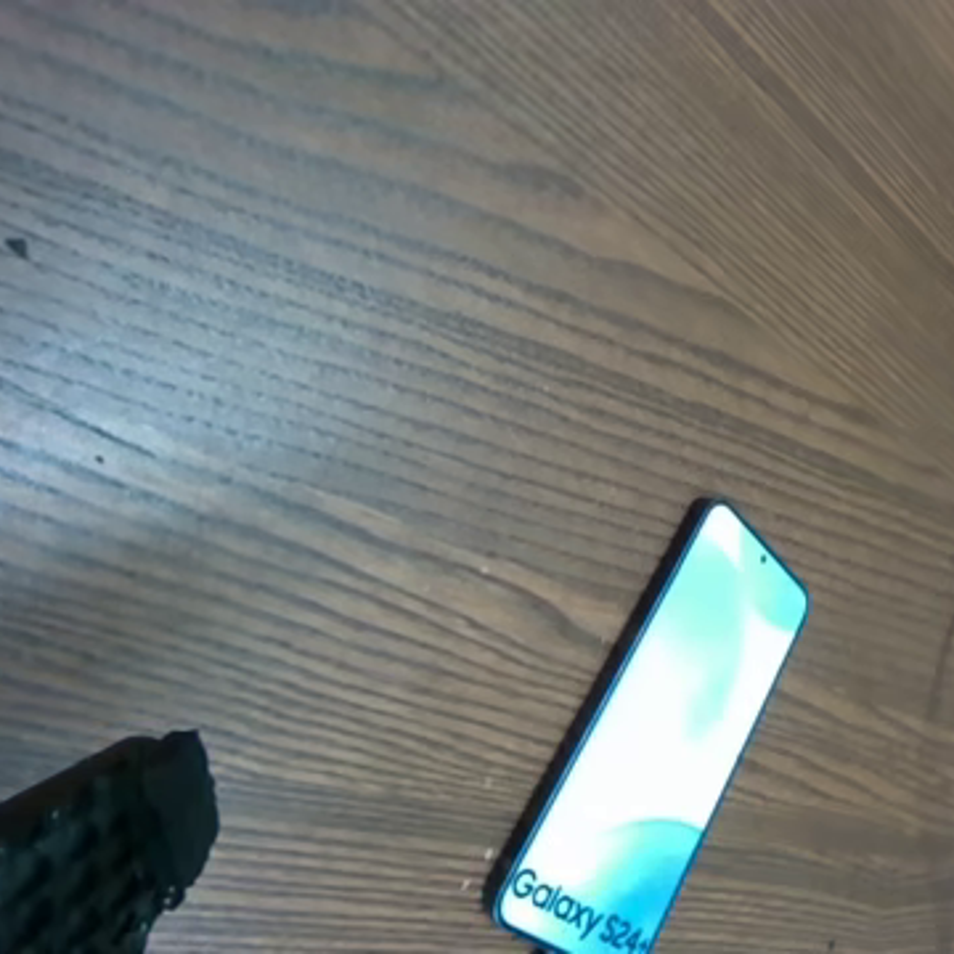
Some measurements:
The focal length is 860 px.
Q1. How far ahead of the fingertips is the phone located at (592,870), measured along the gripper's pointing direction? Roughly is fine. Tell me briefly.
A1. 124 mm along the approach axis.

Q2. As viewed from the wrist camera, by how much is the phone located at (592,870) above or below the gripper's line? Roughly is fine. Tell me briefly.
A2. Should be 165 mm down.

